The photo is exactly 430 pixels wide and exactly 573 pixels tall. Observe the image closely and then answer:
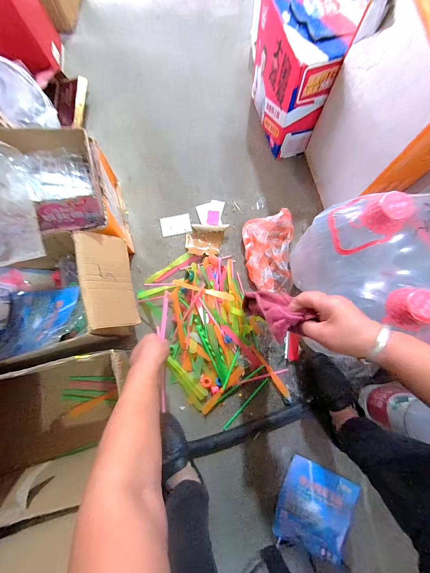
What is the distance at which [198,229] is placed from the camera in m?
0.72

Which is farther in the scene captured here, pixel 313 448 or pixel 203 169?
pixel 203 169

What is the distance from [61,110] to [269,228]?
77.3 centimetres

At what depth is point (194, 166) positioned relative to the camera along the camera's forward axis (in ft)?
2.54

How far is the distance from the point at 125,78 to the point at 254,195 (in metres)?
0.64

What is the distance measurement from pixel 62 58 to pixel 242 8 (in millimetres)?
683

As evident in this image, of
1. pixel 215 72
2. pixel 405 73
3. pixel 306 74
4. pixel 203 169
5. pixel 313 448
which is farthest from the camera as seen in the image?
pixel 215 72

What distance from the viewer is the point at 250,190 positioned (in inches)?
30.03

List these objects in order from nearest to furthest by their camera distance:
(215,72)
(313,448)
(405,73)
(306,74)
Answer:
(405,73)
(306,74)
(313,448)
(215,72)

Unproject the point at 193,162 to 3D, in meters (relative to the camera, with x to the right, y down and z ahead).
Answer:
(-0.068, -0.397, 0.776)

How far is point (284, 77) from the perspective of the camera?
1.907 feet

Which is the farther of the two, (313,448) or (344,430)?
(313,448)

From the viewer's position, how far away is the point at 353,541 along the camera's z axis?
21.24 inches

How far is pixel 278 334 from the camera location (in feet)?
1.15

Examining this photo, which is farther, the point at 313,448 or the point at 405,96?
the point at 313,448

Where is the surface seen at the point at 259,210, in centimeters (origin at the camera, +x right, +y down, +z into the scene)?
(13.9, -23.5, 75.1)

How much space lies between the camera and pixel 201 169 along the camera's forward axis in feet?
2.54

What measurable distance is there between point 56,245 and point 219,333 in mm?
460

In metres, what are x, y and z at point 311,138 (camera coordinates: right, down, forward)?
(0.279, -0.427, 0.702)

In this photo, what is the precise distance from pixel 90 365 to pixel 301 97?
89.6 centimetres

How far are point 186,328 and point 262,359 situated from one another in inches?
8.44

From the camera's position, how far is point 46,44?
0.77 metres

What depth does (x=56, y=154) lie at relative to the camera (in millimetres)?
539
